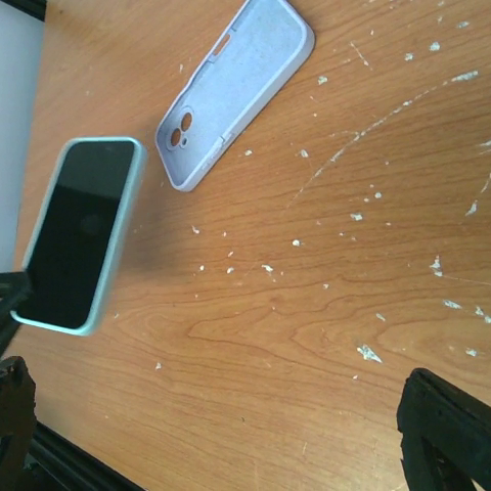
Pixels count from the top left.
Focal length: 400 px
Query: remaining TCP advance to the phone at (73, 255) in inches? Just the number.
Result: 7.0
Query: On which side, left or right, of the fingers is the light-blue case at (134, 179)?
Result: left
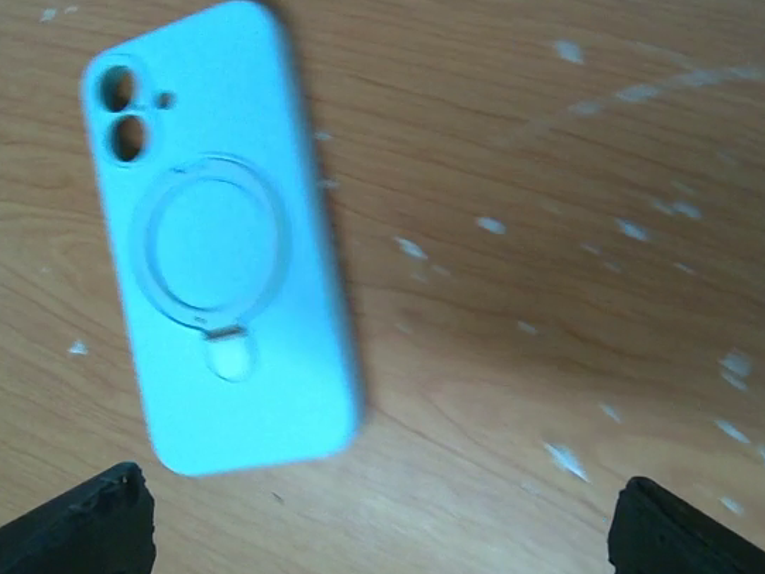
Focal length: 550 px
Query: remaining TCP advance to the phone at (202, 144) in inches? Just the number.
Result: 4.5
Query: On which side, left or right, of the fingers is the phone at (202, 144)?
Result: left
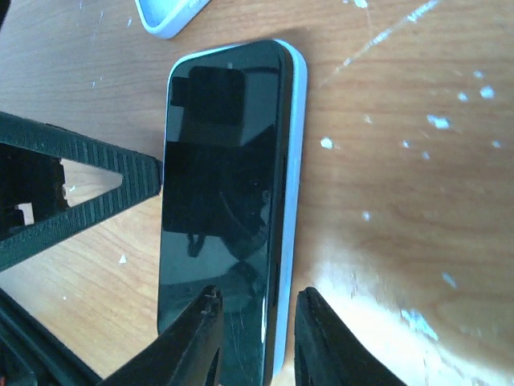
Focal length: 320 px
Query: remaining TCP advance to the phone at (238, 96) in inches? Just the number.
Result: 2.6
Query: On which side, left or right, of the fingers is the phone at (238, 96)?
Result: left
